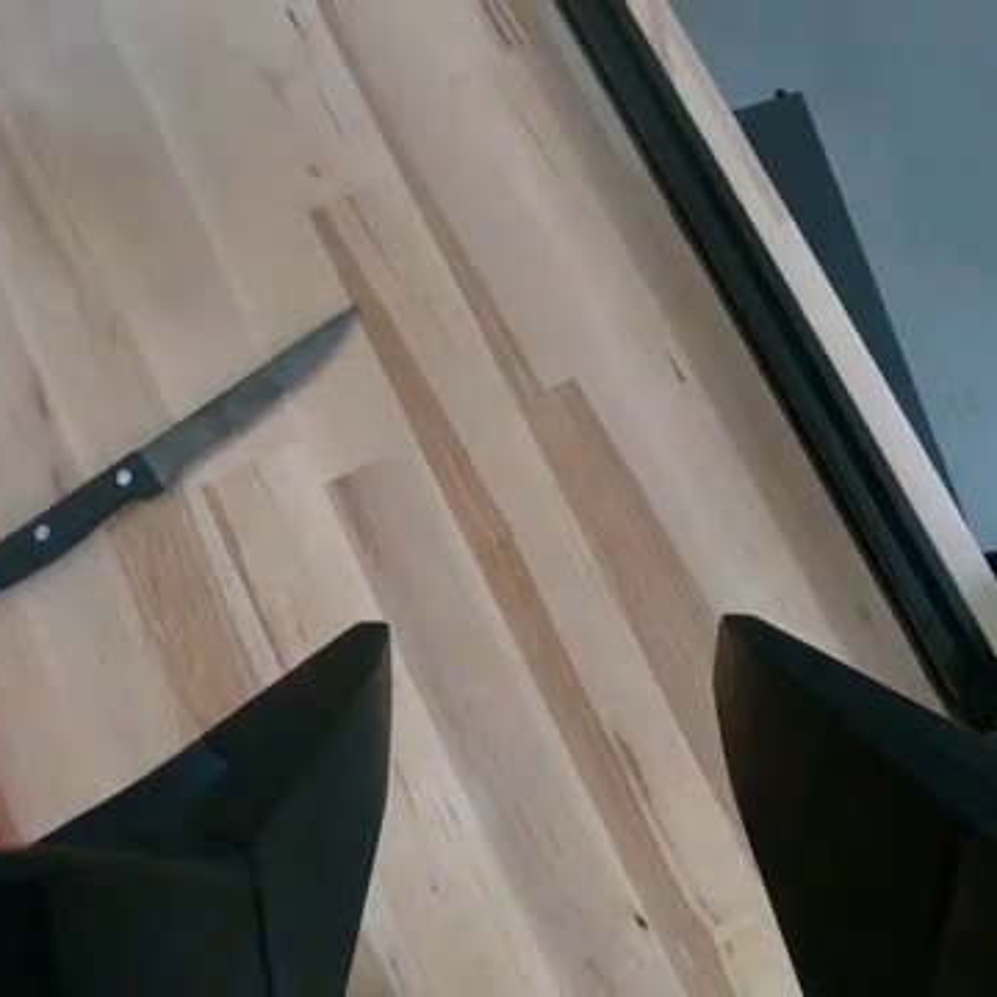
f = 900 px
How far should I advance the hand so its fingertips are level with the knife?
25.0 centimetres or so.
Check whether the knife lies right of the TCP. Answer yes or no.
No.
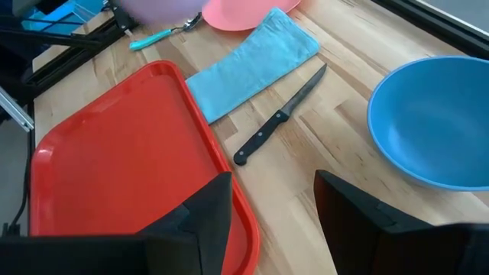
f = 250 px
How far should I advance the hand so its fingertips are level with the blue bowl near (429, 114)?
20.0 centimetres or so.
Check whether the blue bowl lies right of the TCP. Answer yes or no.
Yes.
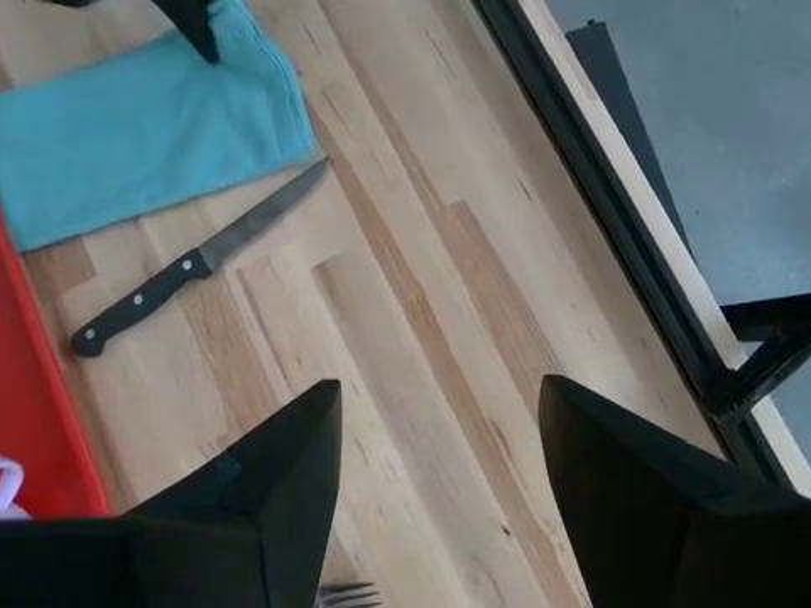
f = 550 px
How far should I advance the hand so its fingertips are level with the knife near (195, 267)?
25.4 centimetres or so.
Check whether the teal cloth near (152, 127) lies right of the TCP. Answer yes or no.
No.
